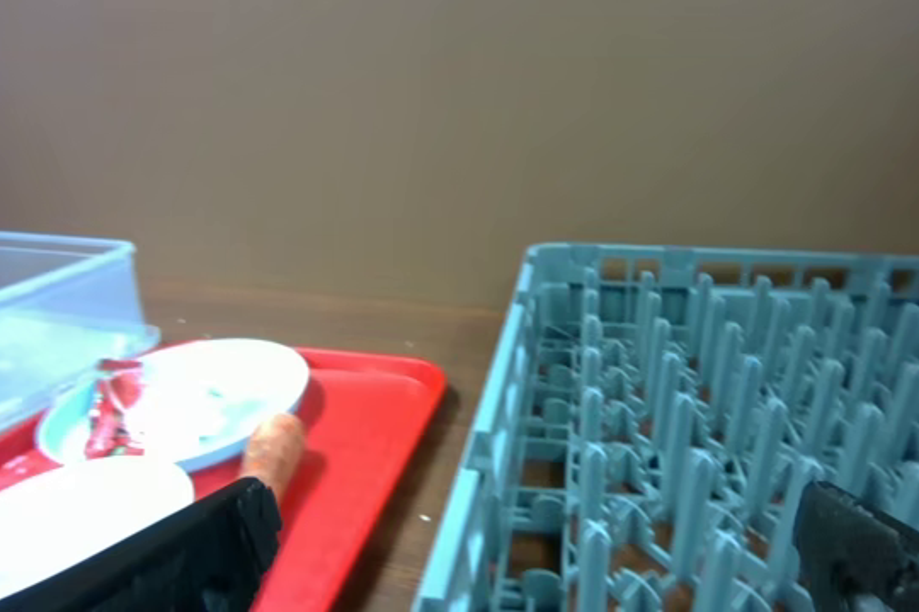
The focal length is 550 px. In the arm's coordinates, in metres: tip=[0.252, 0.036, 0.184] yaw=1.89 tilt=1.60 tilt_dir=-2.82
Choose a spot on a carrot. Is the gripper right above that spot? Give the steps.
Carrot: at (273, 451)
Where the gripper would land: below the picture
Gap right in the picture ≈ -0.170 m
Gap up in the picture ≈ 0.219 m
Picture right, in the arm's axes = (cos(yaw), sin(yaw)) = (cos(1.89), sin(1.89)) = (-0.314, 0.949)
Picture up, in the arm's axes = (-sin(yaw), cos(yaw)) = (-0.949, -0.314)
Move = gap right * picture right + gap up * picture up = -0.170 * (-0.314, 0.949) + 0.219 * (-0.949, -0.314) = (-0.154, -0.230) m
New position = tip + move = (0.252, 0.036) + (-0.154, -0.230) = (0.098, -0.194) m
Length of the move = sqrt((-0.154)^2 + (-0.230)^2) = 0.277 m
Lined up (within 0.02 m)? 0.277 >= 0.02, so no
